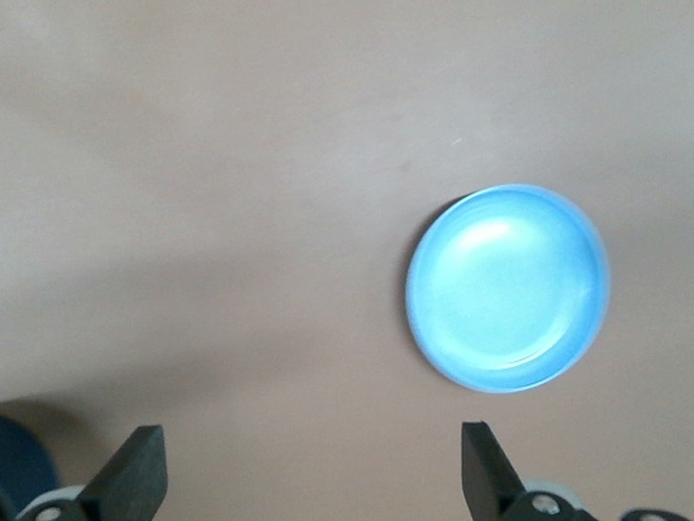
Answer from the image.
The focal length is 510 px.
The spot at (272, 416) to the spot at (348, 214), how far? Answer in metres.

0.204 metres.

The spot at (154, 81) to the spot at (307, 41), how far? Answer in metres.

0.142 metres.

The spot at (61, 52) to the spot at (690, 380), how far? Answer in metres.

0.694 metres.

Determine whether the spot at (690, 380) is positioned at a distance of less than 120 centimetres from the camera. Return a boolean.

True

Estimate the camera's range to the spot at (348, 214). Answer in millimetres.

472 millimetres.

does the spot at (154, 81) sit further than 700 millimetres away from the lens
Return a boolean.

False

